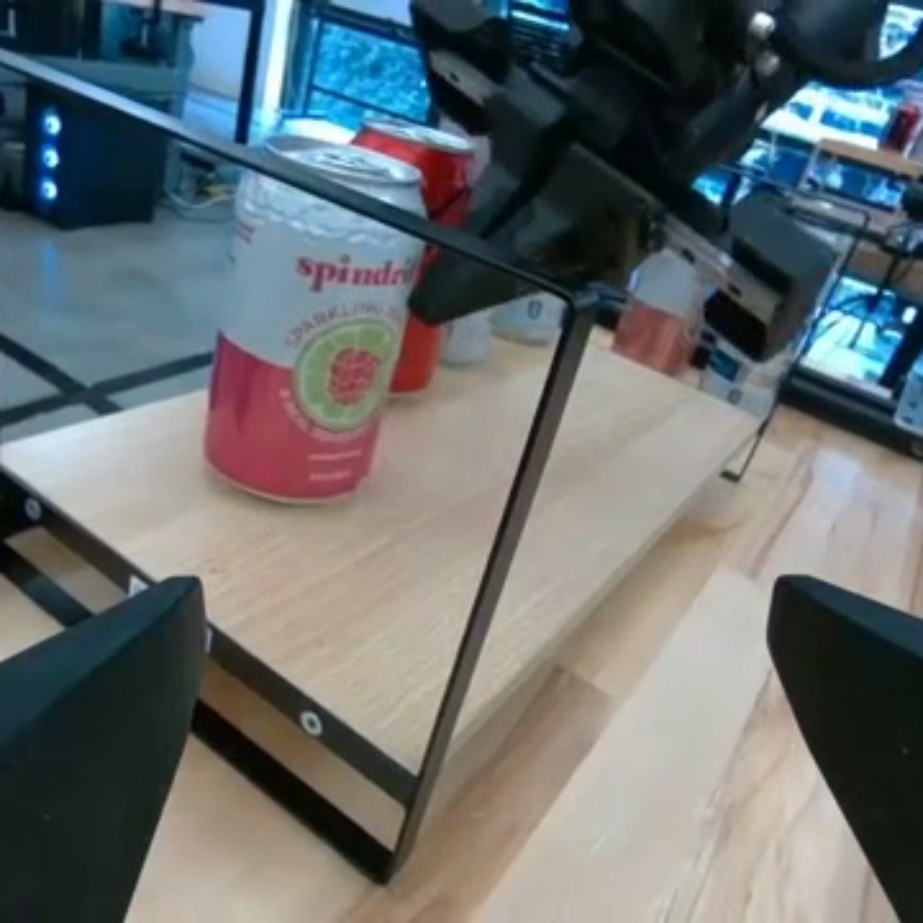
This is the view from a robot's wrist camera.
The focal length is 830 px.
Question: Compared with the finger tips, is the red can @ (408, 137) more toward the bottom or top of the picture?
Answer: top

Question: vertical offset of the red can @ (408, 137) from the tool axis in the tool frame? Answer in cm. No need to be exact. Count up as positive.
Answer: 7

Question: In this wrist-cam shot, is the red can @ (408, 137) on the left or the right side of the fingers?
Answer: left

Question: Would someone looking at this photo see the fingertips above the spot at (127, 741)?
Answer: yes

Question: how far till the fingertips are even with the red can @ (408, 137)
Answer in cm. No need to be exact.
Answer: 29

